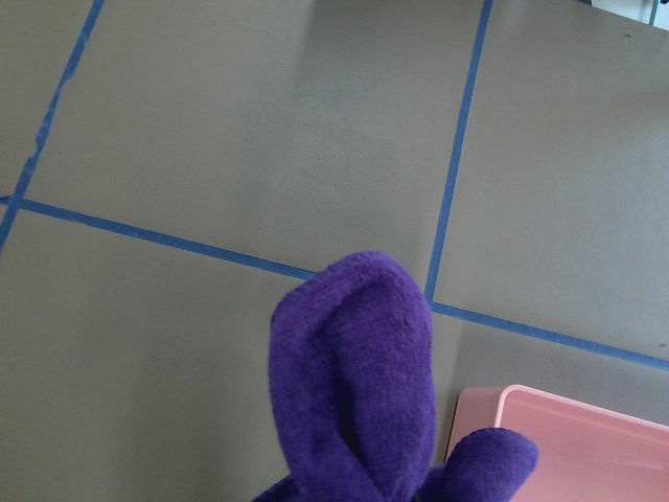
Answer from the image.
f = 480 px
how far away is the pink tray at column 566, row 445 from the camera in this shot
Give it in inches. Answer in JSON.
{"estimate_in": 18.7}
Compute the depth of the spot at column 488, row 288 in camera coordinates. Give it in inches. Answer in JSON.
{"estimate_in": 19.6}
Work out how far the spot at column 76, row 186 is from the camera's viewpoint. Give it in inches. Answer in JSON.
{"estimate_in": 18.1}
